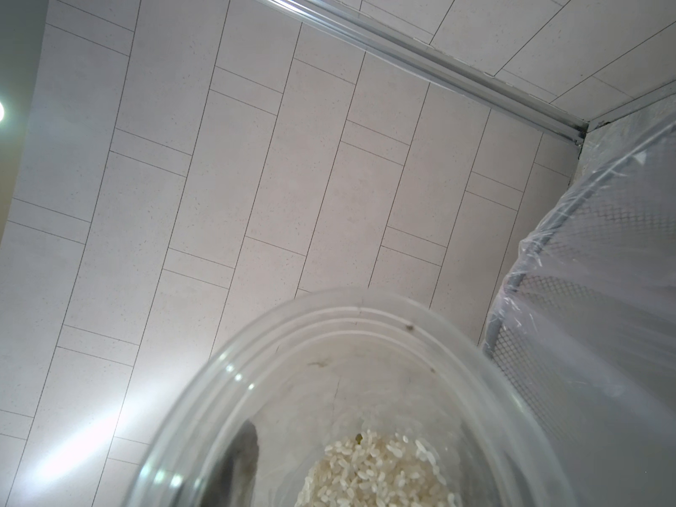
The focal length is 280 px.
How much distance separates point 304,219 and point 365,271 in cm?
15.1

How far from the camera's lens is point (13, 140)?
510 mm

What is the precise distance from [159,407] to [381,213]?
0.54 meters

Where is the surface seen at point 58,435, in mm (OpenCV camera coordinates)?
(-502, 307, 522)

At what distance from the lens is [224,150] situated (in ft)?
1.78

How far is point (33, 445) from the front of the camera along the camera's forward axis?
0.52 metres

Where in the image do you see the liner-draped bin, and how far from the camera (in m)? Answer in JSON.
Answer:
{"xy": [643, 272], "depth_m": 0.160}

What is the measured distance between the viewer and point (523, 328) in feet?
0.62

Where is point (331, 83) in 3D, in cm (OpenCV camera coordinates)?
(-1.0, -29.6, 55.2)

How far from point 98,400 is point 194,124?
49.9 cm

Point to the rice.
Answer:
(379, 477)

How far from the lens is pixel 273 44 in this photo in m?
0.54

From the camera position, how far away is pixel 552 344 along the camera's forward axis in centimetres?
18.0

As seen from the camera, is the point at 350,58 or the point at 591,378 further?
the point at 350,58

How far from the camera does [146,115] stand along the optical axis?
0.53m

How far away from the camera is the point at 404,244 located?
1.861ft

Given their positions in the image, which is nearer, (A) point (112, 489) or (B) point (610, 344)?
(B) point (610, 344)

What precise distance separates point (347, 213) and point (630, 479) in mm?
477

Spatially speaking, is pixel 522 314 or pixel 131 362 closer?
pixel 522 314
